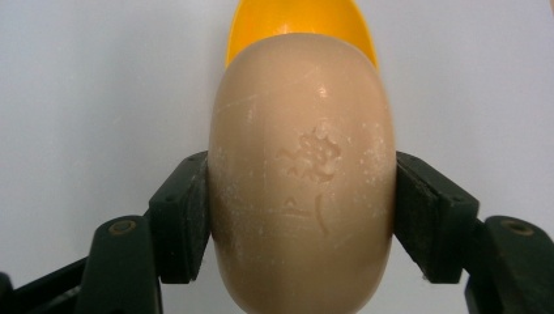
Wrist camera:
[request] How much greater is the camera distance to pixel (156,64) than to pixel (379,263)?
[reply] 107 millimetres
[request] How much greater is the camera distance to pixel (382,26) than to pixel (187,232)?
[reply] 134 millimetres
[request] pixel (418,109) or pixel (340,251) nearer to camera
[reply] pixel (340,251)
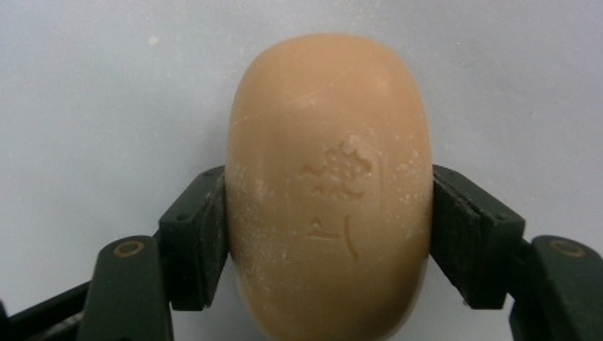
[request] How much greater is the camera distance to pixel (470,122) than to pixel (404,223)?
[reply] 35 millimetres
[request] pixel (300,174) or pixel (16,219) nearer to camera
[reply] pixel (300,174)
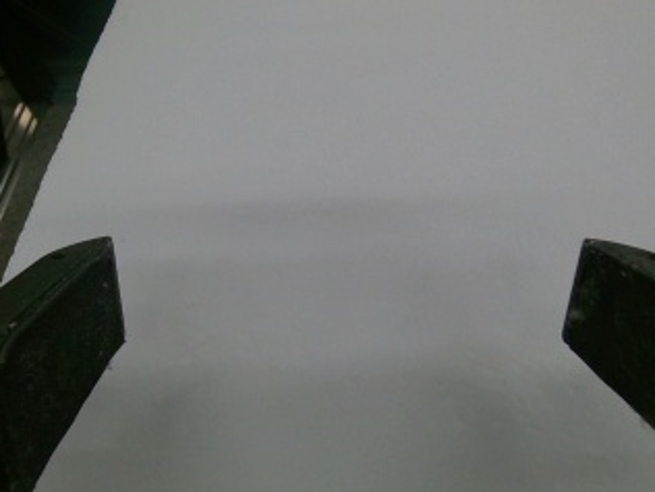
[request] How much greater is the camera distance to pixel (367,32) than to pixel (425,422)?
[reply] 125 millimetres
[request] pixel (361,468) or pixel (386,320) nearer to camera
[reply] pixel (361,468)
